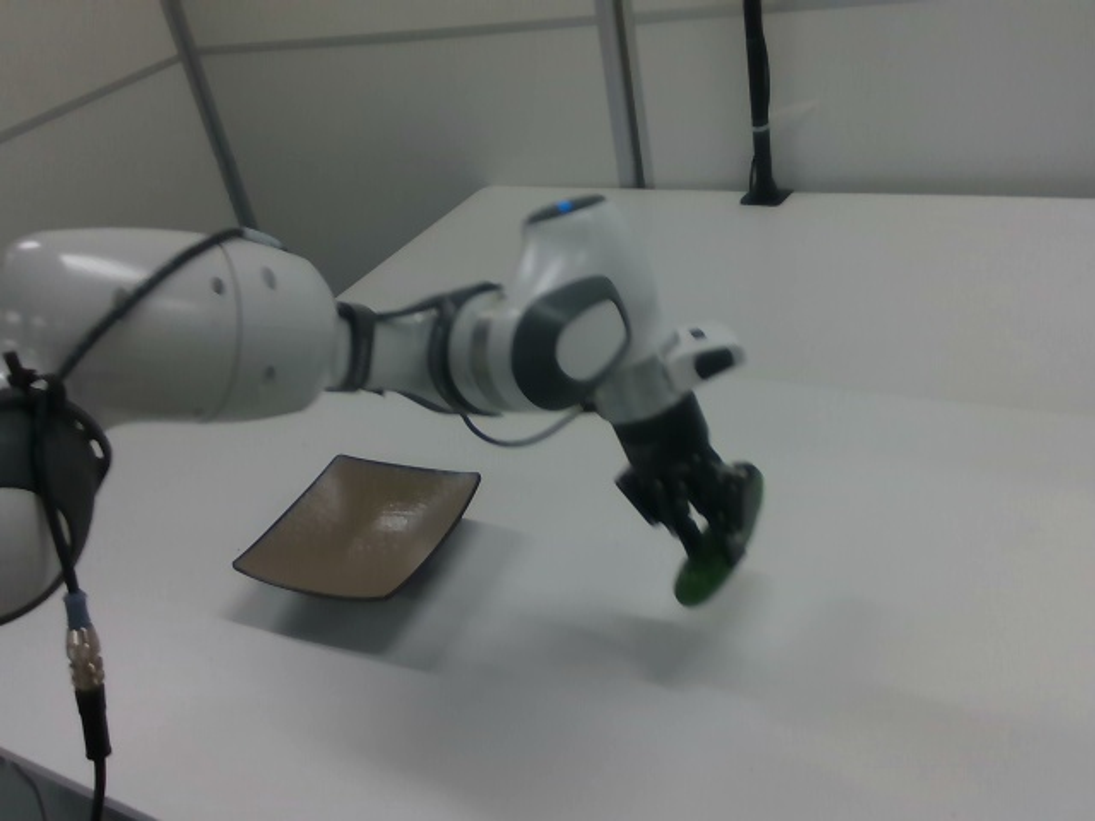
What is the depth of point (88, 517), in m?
0.50
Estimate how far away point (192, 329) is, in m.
0.55
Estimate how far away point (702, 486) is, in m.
0.88
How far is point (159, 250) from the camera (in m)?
0.55
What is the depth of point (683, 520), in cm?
93.4
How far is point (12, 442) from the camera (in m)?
0.47
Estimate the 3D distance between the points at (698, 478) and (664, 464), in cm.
3.9
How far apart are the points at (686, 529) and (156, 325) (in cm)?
53.9
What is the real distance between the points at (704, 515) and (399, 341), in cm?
30.1
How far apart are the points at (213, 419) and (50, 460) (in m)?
0.12
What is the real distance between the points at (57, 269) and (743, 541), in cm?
59.7
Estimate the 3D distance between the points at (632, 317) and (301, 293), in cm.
28.9
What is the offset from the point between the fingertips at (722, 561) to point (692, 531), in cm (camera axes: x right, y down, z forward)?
-2.7, -2.7, 0.3
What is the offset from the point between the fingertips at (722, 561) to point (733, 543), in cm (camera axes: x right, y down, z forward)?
0.3, -2.1, -3.4
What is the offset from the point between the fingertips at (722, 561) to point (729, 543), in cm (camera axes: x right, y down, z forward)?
0.0, -2.2, -3.6
